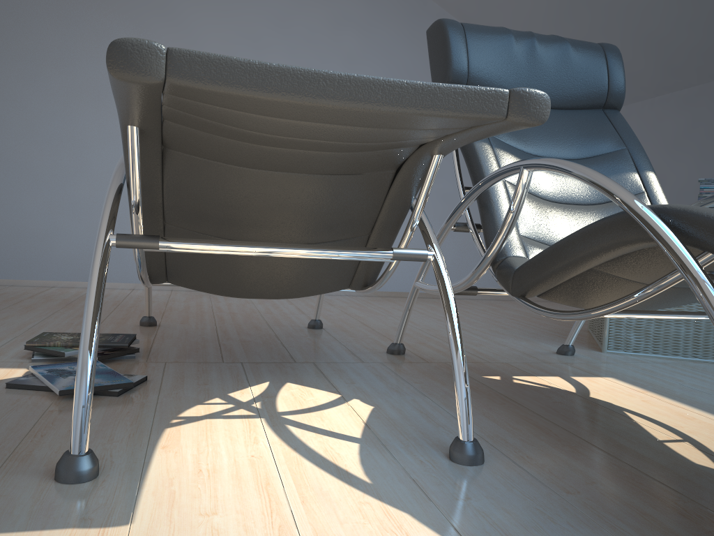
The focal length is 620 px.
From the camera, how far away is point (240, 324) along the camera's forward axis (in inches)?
117

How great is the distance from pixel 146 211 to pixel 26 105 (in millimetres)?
3063

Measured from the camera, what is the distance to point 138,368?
1.96 meters

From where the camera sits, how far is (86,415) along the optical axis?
1.13 m

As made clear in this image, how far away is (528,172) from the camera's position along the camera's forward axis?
4.97 ft

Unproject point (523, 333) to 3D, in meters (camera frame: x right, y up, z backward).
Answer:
(0.86, -0.34, -3.19)

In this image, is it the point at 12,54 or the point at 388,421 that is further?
the point at 12,54

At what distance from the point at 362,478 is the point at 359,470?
37 millimetres

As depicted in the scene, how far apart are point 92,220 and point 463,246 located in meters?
2.68

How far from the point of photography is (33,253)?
13.3 feet

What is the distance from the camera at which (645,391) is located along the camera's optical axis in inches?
79.7

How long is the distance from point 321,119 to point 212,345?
1646mm

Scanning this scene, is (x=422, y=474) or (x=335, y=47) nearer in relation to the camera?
(x=422, y=474)

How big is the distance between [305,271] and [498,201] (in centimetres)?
61

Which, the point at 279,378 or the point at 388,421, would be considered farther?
the point at 279,378

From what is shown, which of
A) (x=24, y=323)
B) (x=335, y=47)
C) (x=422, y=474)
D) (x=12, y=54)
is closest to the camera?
(x=422, y=474)

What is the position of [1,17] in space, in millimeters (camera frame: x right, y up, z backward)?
(-2242, 1578, -3903)

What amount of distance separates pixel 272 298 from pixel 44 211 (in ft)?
9.39

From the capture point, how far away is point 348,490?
1116 millimetres

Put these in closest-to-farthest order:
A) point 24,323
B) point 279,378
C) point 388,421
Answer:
1. point 388,421
2. point 279,378
3. point 24,323

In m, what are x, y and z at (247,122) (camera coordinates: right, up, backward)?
(-0.18, 0.23, -0.99)

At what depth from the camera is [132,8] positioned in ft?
13.4

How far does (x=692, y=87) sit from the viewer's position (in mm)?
3906
